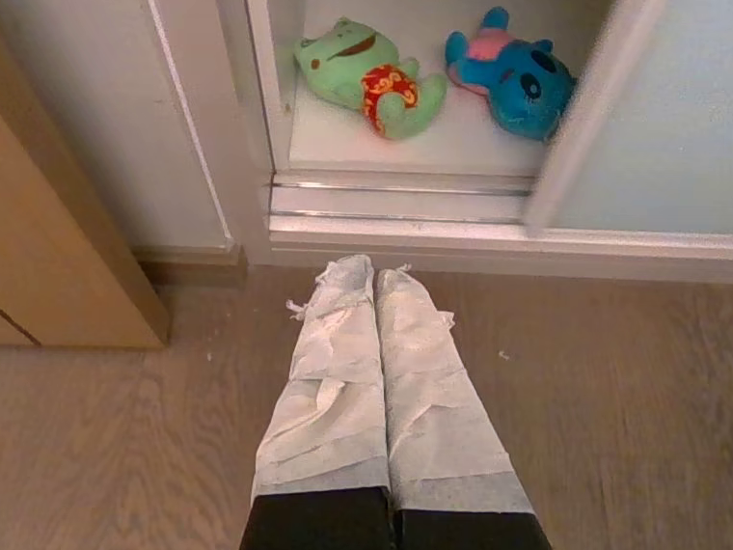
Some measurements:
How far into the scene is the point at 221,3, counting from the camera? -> 476 millimetres
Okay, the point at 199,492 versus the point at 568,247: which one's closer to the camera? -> The point at 199,492
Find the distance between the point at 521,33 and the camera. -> 903 millimetres
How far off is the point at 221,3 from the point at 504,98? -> 392 millimetres
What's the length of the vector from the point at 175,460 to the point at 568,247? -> 527 millimetres
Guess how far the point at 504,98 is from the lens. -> 761 millimetres
